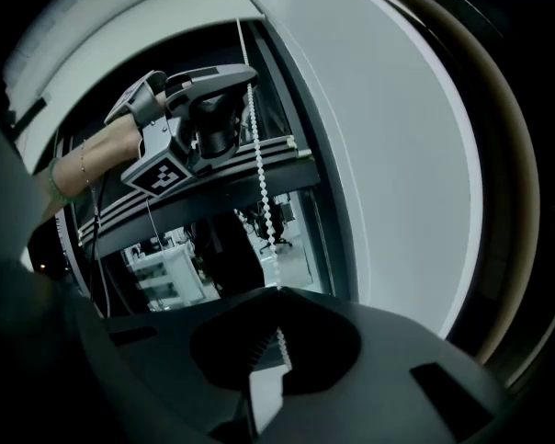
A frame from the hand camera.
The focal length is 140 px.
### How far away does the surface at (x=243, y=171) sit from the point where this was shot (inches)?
11.9 in

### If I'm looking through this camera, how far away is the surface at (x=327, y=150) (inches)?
11.4 in

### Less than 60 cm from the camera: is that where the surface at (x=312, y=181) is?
yes

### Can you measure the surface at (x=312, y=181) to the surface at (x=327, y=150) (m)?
0.084 m

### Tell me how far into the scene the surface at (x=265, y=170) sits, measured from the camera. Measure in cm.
31.4 cm

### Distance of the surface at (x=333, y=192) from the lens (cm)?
30.5 cm

